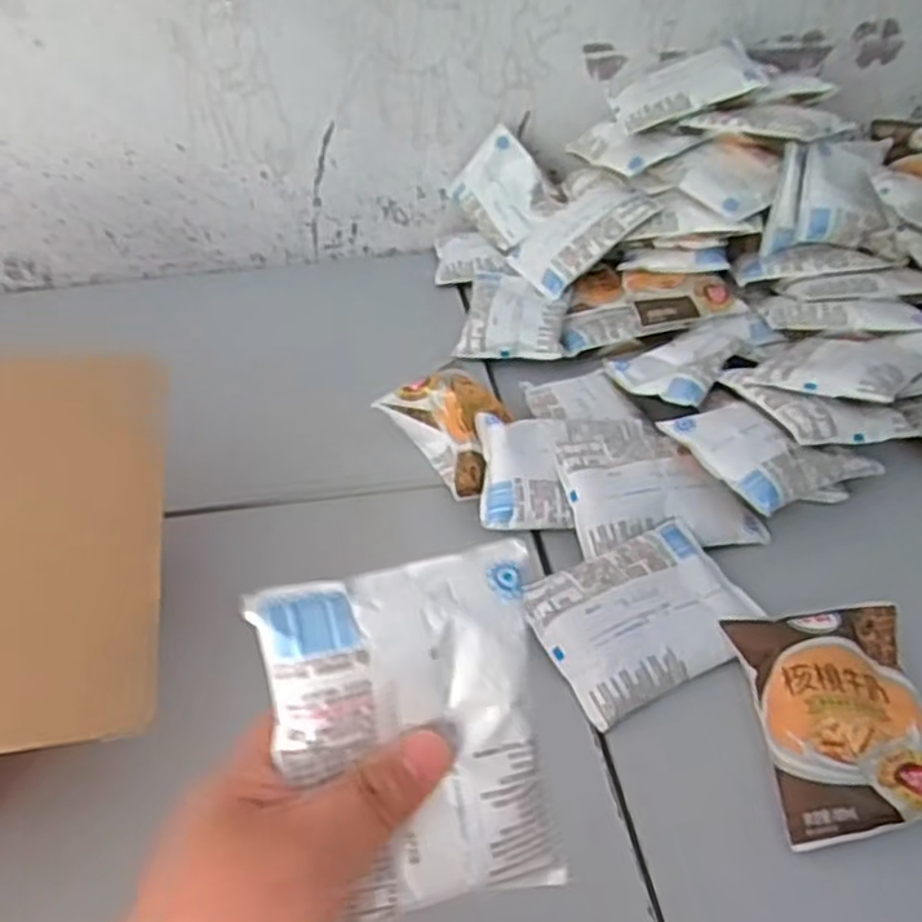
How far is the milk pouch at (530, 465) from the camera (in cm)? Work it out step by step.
Endpoints: (524, 419), (524, 531)
True size ≈ 7.8 cm
Size in pixels = 531 − 419 = 112 px
Focal length ≈ 840 px
Distance = focal length × true size / size in pixels = 840 × 7.8 / 112 = 58.5 cm
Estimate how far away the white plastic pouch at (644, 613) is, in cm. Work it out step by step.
Endpoints: (554, 666), (721, 571)
True size ≈ 11.5 cm
Size in pixels = √((721 − 554)² + (666 − 571)²) = 192 px
Distance = focal length × true size / size in pixels = 840 × 11.5 / 192 = 50.3 cm
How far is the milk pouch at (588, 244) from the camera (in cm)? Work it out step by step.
Endpoints: (531, 284), (639, 190)
True size ≈ 13.7 cm
Size in pixels = √((639 − 531)² + (284 − 190)²) = 143 px
Distance = focal length × true size / size in pixels = 840 × 13.7 / 143 = 80.5 cm
